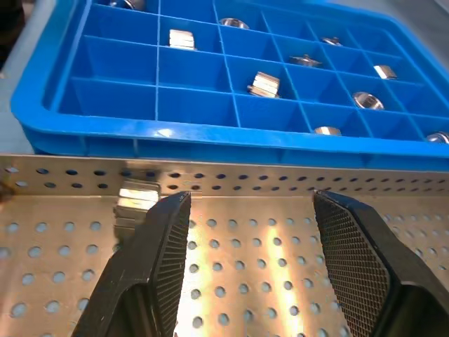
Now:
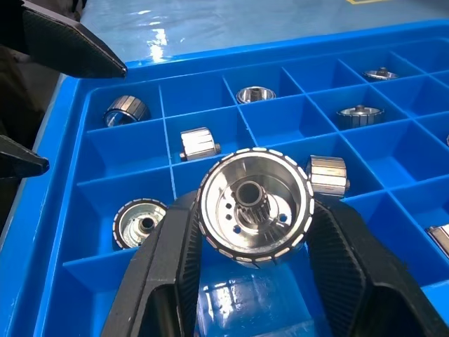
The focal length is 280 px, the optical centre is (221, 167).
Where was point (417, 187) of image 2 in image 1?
[319, 105]
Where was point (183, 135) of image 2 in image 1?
[171, 31]
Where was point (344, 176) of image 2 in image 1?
[276, 88]
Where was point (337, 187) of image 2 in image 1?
[270, 94]
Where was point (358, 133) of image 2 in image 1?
[297, 68]
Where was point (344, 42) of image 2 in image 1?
[313, 6]
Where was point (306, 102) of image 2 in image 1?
[270, 39]
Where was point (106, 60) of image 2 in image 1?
out of view
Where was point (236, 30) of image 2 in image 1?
out of view
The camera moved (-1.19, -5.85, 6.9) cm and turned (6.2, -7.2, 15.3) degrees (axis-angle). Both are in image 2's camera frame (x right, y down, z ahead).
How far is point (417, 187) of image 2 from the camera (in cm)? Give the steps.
Match in image 1: (319, 105)
Lens distortion: small
Without the rotation = (319, 105) rotated by (-6.2, 7.2, -15.3) degrees = (340, 105)
Disparity in y = 105 - 187 = -82 px
Pixels from centre = 105 - 167 = -62 px
Depth = (focal length * move down - pixels from centre * move ahead) / disparity = (280 * (-5.85) - (-62) * 6.9) / (-82) = (-1638 - (-427.8)) / (-82) = -1210.2 / (-82) = 14.8 cm
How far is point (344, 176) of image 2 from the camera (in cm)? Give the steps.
Match in image 1: (276, 88)
Lens distortion: small
Without the rotation = (276, 88) rotated by (-6.2, 7.2, -15.3) degrees = (292, 102)
Disparity in y = 102 - 176 = -74 px
Pixels from centre = 102 - 167 = -65 px
Depth = (focal length * move down - pixels from centre * move ahead) / disparity = (280 * (-5.85) - (-65) * 6.9) / (-74) = (-1638 - (-448.5)) / (-74) = -1189.5 / (-74) = 16.1 cm
